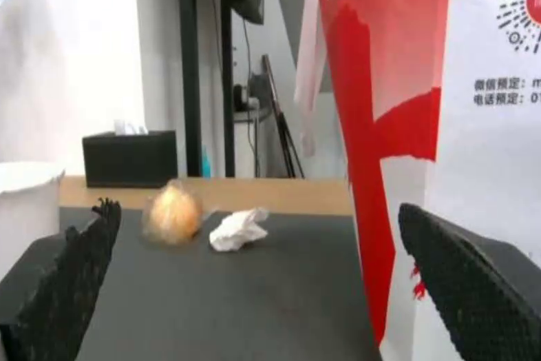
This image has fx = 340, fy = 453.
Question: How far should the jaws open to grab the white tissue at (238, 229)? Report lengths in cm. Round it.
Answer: 4 cm

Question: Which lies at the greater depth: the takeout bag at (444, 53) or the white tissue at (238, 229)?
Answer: The white tissue

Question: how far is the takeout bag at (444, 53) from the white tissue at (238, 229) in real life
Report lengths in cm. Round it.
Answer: 31 cm

